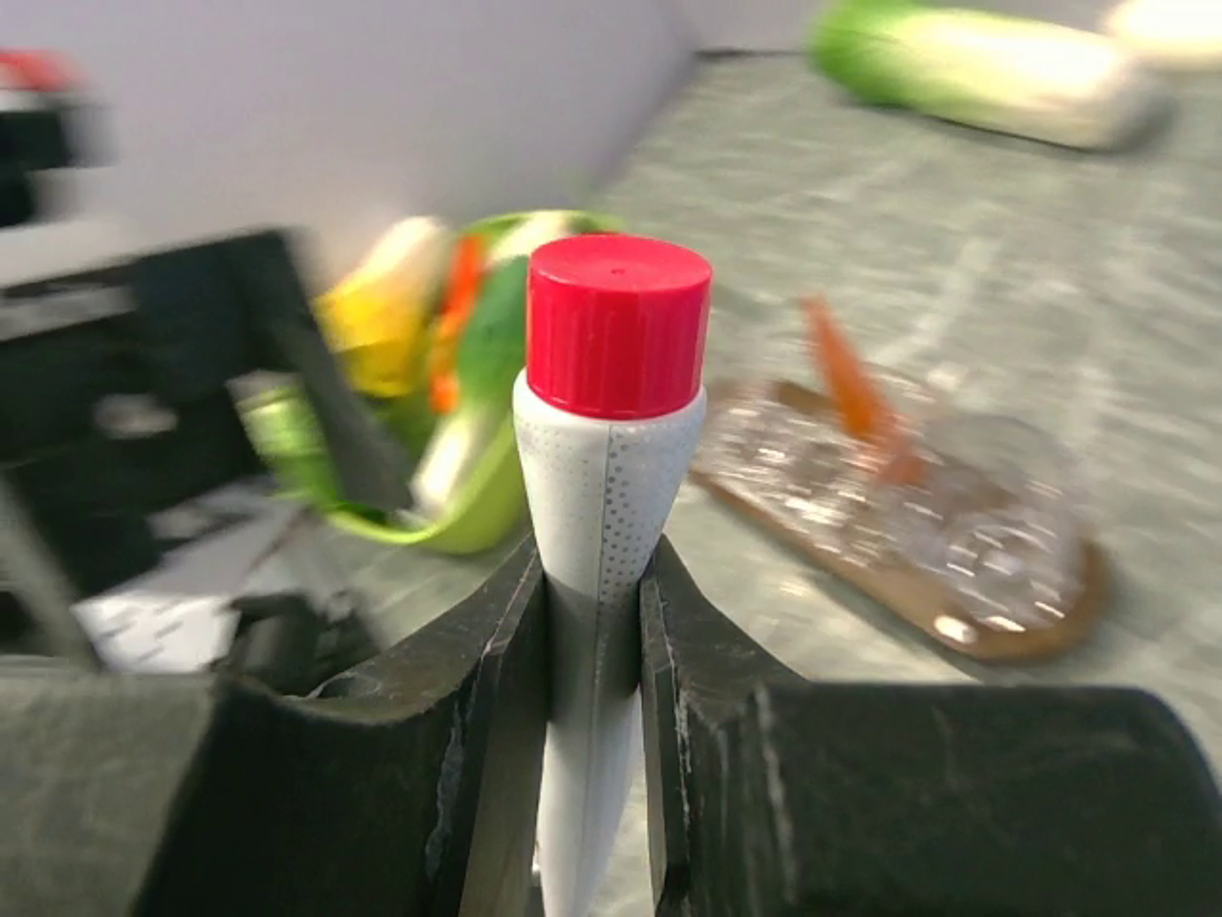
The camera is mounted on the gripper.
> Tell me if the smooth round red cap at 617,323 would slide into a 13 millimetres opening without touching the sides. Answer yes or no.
No.
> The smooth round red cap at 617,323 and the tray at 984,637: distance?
Measured in 3D, the distance from the smooth round red cap at 617,323 to the tray at 984,637 is 14.5 inches.
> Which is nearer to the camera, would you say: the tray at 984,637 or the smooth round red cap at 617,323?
Checking the tray at 984,637 against the smooth round red cap at 617,323, the one with less depth is the smooth round red cap.
